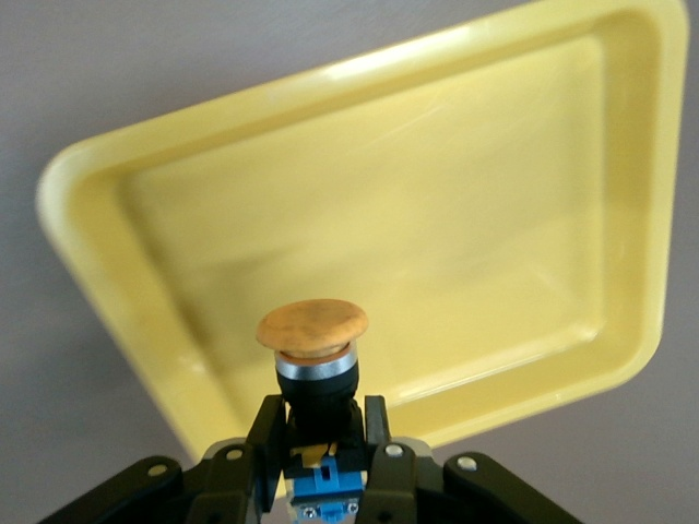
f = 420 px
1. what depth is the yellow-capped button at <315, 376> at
13.7 cm
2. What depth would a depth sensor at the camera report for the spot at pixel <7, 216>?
22.4 cm
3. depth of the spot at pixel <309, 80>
20.0 cm
